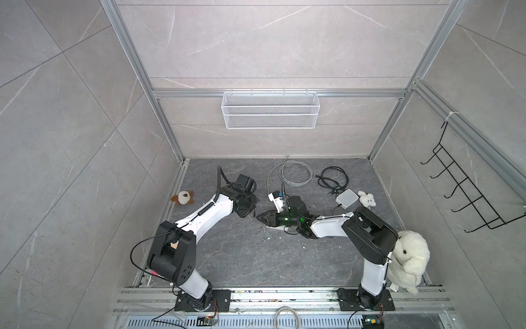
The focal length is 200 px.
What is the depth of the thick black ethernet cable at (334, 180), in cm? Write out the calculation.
Edge pixels: (323, 169), (344, 190)
Real size ≈ 17.0 cm
Size in pixels = √((344 − 323)² + (190 − 169)²) = 30 px
Distance = focal length × real size ÷ size in pixels = 200 × 17.0 ÷ 30 = 113.3 cm
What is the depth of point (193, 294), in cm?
60.0
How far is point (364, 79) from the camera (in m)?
0.906
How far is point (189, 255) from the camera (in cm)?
45.8
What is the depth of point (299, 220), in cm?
74.2
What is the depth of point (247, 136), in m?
1.161
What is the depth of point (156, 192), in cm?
102.0
